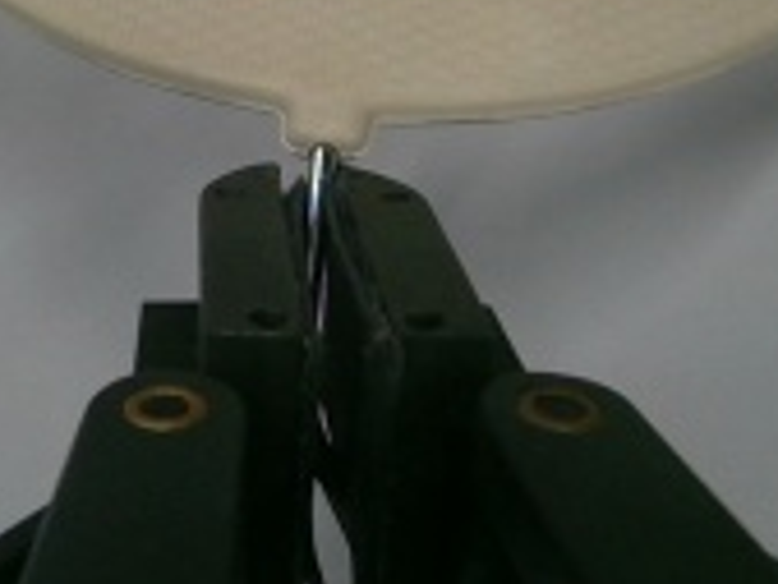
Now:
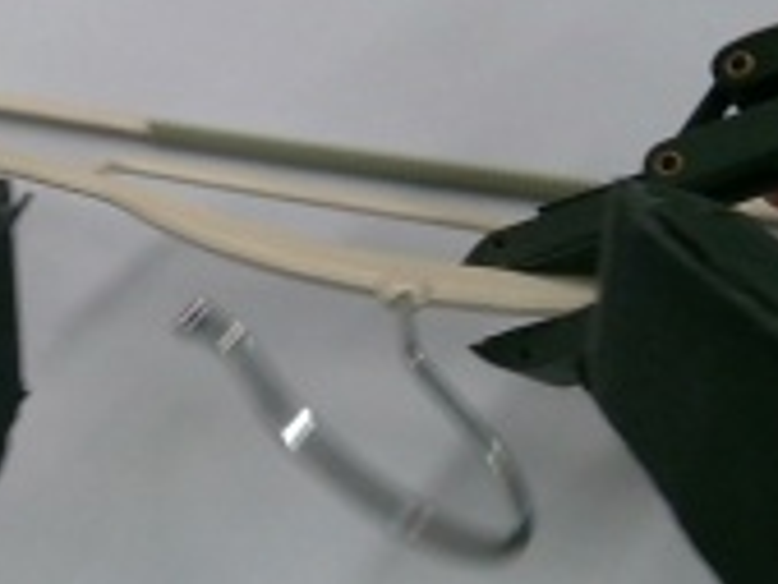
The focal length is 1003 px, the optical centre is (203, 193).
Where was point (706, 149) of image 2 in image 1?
moved
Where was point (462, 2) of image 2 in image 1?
out of view
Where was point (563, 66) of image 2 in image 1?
out of view
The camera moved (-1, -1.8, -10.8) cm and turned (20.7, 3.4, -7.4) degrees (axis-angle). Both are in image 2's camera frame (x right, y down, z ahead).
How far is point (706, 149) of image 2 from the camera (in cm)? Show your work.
Match in image 1: it moved, so can't triangulate
Depth by eye ~ 18.9 cm
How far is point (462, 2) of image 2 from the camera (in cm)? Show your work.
Match in image 1: out of view, so can't triangulate
Depth by eye ~ 35.3 cm
